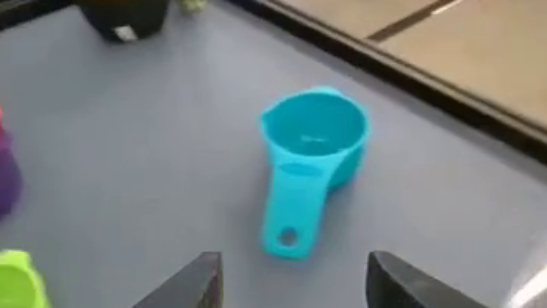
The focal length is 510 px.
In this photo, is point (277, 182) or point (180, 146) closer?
point (277, 182)

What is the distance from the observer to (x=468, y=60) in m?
1.951

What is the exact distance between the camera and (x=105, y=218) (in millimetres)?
339

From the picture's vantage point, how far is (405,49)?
203.7 cm

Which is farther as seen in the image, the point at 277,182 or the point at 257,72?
the point at 257,72

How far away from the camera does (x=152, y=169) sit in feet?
1.227

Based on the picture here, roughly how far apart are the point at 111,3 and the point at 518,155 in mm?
372

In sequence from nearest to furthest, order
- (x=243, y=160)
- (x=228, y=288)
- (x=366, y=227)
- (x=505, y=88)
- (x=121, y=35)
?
(x=228, y=288), (x=366, y=227), (x=243, y=160), (x=121, y=35), (x=505, y=88)

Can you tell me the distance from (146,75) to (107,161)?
0.385 ft

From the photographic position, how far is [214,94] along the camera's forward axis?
0.442 m

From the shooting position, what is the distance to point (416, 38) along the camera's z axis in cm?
209.3

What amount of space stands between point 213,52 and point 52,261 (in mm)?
260

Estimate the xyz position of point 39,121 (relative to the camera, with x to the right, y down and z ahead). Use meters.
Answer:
(-0.197, -0.027, 0.426)

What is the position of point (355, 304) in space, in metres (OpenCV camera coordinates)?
(0.046, 0.084, 0.280)

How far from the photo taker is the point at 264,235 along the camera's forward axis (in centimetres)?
28.7

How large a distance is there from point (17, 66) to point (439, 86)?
0.394 metres

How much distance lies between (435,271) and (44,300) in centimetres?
21.8

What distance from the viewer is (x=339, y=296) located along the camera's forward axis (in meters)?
0.285

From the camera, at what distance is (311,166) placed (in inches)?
12.18

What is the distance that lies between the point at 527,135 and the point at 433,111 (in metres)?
0.074

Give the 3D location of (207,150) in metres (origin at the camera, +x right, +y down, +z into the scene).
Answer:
(-0.051, -0.002, 0.386)

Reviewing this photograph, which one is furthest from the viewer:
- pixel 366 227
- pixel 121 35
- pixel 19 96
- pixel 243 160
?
pixel 121 35

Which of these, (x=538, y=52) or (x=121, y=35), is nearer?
(x=121, y=35)
